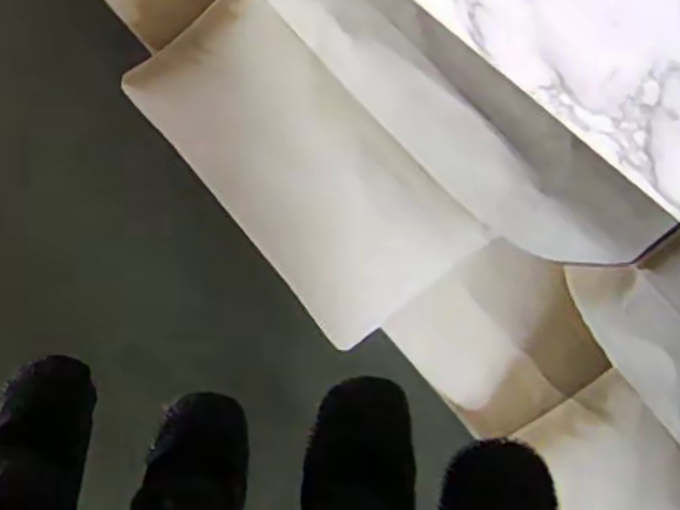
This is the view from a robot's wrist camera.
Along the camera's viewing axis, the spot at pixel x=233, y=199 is 69 centimeters out.
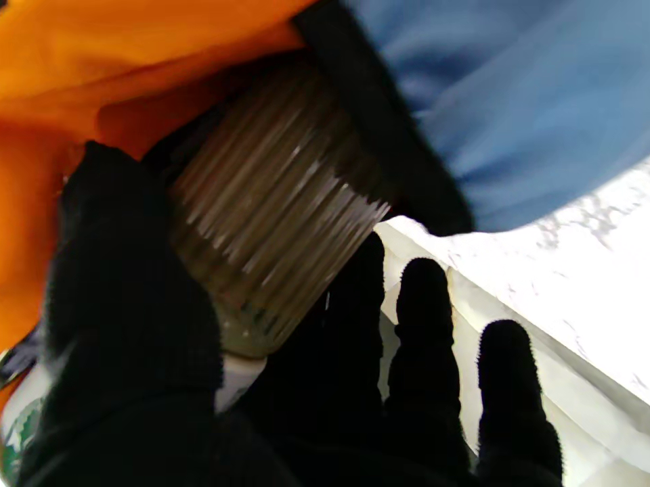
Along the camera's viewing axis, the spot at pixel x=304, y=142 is 9 centimeters out.
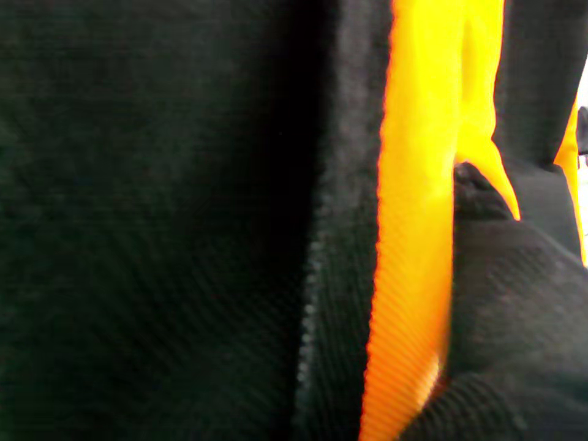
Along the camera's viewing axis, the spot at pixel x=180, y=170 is 7 centimeters out.
